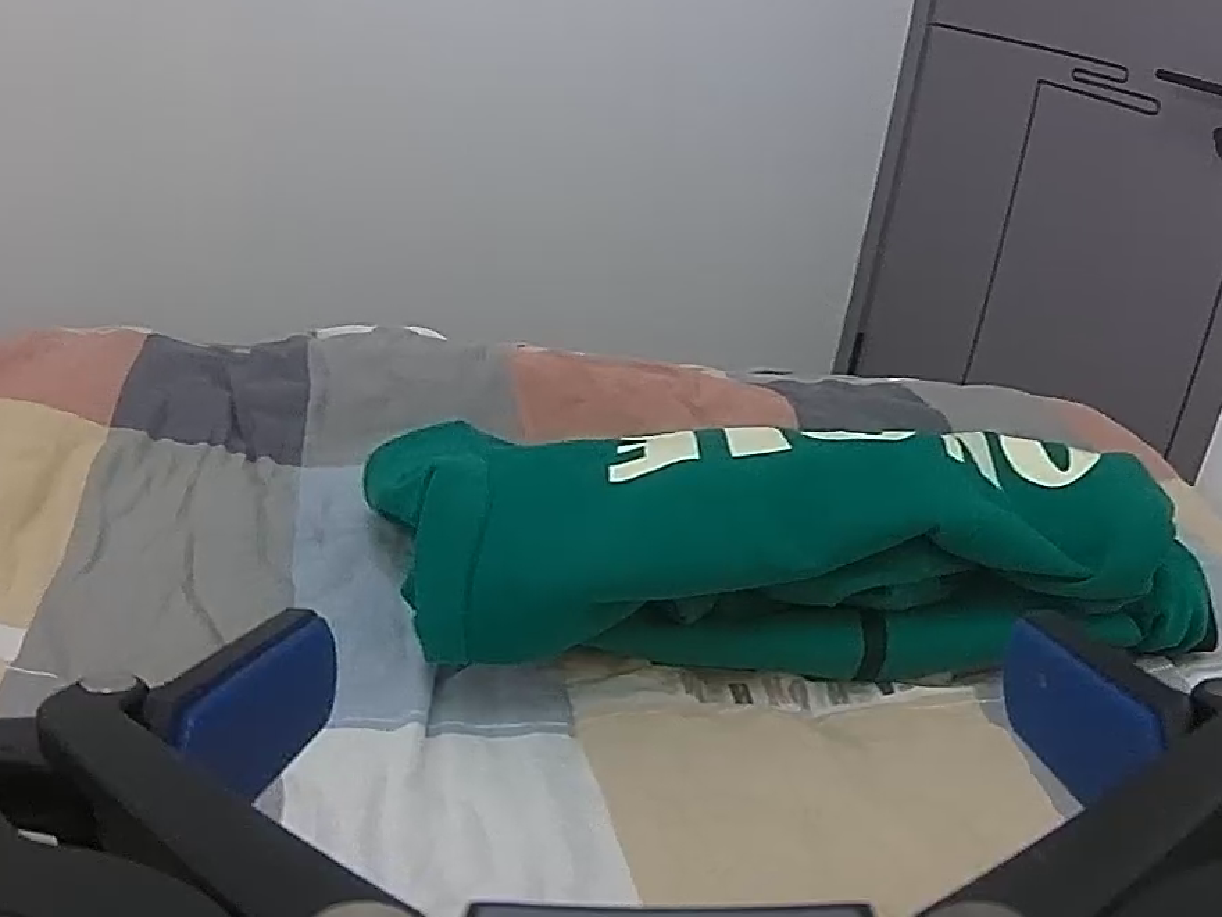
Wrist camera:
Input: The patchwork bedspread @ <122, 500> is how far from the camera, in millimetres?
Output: about 628 mm
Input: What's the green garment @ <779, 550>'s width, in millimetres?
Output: about 146 mm
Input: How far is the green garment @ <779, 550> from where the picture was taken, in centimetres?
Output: about 57.0 cm
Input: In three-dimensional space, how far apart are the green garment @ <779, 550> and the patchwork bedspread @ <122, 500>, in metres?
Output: about 0.433 m
